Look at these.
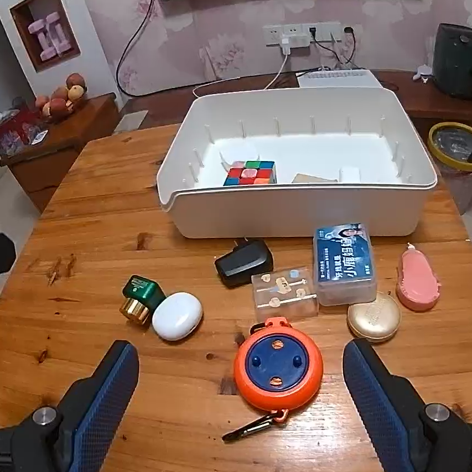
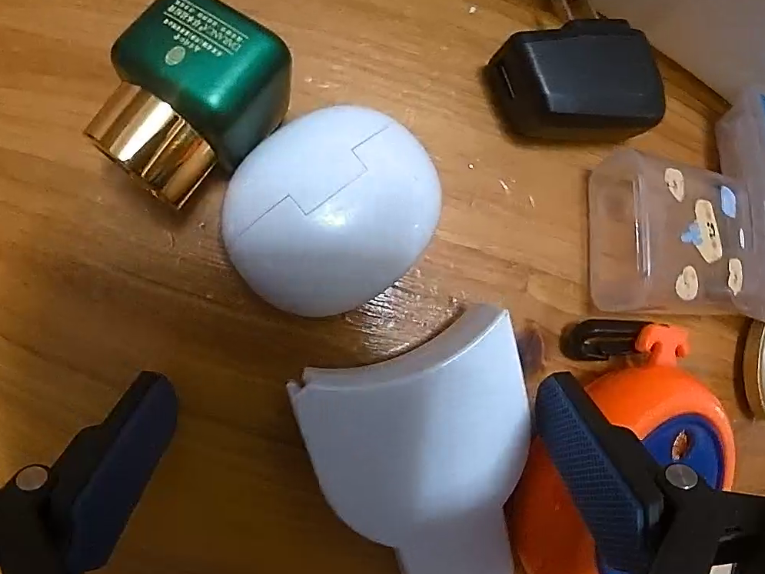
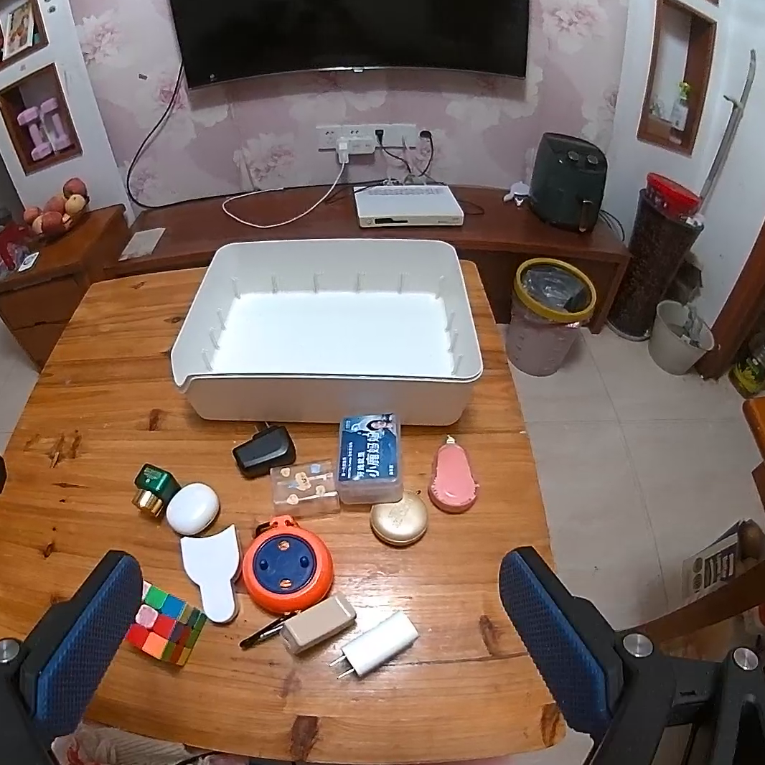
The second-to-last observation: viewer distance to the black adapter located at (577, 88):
11.9 centimetres.
